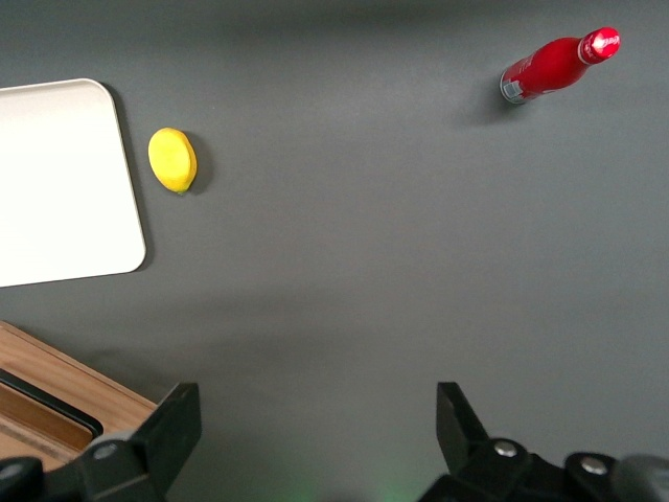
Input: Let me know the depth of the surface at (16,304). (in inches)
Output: 23.9
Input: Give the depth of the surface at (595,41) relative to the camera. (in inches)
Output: 14.6
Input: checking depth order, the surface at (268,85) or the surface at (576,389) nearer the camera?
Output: surface at (268,85)
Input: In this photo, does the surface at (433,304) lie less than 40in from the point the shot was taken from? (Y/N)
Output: Y
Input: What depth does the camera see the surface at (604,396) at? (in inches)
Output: 25.5
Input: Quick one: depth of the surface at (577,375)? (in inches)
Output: 25.2
